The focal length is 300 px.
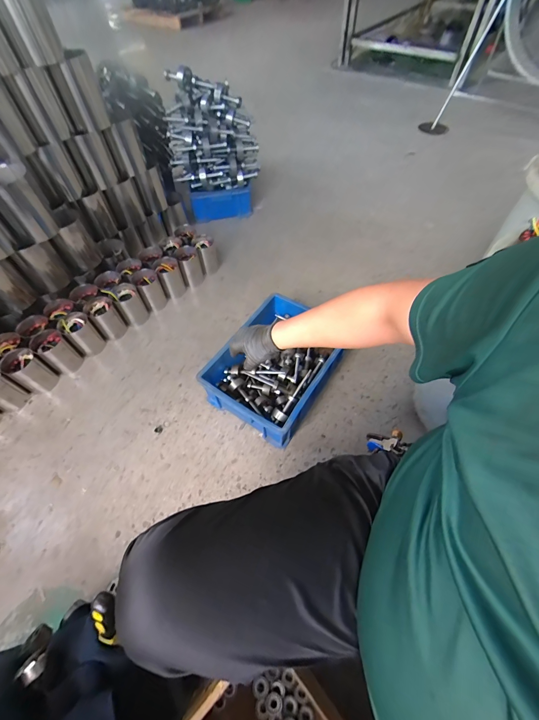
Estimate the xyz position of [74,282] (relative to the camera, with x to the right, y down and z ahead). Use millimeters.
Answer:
(-661, -263, 1017)

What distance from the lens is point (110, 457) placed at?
84.3cm

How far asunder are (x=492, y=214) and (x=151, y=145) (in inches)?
56.44

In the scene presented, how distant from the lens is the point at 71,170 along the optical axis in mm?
942

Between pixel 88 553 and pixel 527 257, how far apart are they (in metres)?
0.96

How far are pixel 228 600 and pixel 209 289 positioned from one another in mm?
1107

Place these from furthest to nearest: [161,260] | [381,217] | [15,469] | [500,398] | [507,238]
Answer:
[381,217]
[161,260]
[15,469]
[507,238]
[500,398]

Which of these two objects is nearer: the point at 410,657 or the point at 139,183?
the point at 410,657

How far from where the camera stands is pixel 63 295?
1009mm

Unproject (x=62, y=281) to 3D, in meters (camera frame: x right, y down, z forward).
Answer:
(-0.681, -0.259, 0.988)

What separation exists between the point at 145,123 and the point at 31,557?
151.7 cm

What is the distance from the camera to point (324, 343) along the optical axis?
54.8cm

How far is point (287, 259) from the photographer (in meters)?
1.29

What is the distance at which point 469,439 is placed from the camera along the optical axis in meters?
0.23

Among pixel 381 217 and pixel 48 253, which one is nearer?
pixel 48 253

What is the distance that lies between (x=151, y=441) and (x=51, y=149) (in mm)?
903

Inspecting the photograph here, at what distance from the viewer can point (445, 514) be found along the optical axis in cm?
24.9

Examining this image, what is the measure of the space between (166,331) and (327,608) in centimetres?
101.2

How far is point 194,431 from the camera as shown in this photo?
87.8 centimetres

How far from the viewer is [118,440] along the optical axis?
867mm

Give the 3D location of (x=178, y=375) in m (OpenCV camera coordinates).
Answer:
(-0.300, 0.053, 0.992)

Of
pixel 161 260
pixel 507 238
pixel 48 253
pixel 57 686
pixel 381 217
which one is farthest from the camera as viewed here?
pixel 381 217

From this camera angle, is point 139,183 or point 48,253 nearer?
point 48,253
